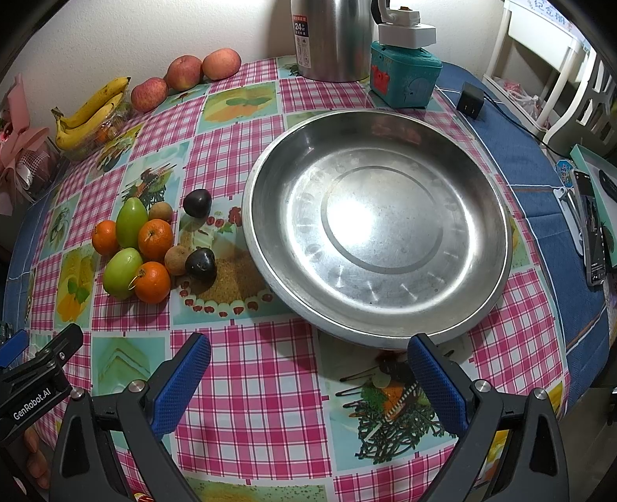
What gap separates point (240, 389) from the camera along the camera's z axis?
0.152 meters

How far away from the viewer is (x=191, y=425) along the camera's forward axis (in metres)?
0.136

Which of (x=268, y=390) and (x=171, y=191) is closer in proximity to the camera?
(x=268, y=390)

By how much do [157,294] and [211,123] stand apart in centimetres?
24.6

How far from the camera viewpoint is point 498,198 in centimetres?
17.4

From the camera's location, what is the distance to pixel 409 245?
19.6 centimetres

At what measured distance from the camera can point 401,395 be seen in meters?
0.140

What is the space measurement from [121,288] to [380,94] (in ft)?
1.295

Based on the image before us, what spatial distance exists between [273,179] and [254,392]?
0.580 feet

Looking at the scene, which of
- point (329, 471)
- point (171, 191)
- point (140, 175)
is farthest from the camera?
point (140, 175)

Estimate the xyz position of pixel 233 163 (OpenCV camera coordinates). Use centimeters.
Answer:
(-8.3, -9.9, 24.8)

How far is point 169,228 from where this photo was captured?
0.199 meters

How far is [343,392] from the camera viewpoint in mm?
146

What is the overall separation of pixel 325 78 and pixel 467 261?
13.08 inches

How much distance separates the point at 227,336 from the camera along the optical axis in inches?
6.84

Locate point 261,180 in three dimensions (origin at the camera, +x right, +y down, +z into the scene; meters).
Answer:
(-0.040, -0.060, 0.198)

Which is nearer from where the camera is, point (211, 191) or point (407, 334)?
point (407, 334)

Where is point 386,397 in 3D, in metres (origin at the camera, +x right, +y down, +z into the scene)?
(0.056, 0.103, 0.141)

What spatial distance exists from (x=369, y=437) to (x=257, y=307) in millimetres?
132

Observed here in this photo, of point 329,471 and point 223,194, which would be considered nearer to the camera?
point 329,471

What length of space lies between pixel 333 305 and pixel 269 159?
0.137m

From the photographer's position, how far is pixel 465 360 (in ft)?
0.474

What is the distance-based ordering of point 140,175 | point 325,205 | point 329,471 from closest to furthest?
point 329,471 < point 325,205 < point 140,175
